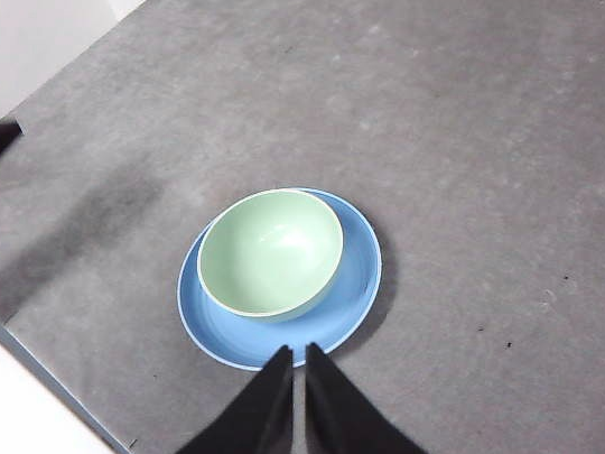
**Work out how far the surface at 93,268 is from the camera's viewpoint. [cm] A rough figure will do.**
56

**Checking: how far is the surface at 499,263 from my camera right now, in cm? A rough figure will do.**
46

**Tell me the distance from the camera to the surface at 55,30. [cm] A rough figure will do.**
136

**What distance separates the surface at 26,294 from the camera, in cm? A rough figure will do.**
56

